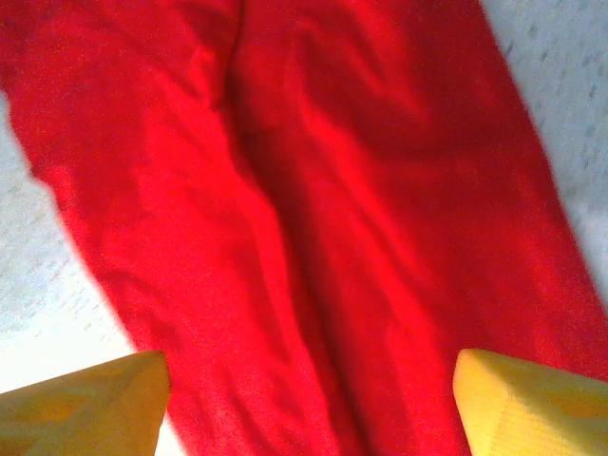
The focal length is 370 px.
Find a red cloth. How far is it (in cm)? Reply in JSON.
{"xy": [302, 187], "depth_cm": 15.8}
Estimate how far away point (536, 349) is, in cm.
13.8
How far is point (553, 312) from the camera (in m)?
0.134
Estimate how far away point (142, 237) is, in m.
0.190
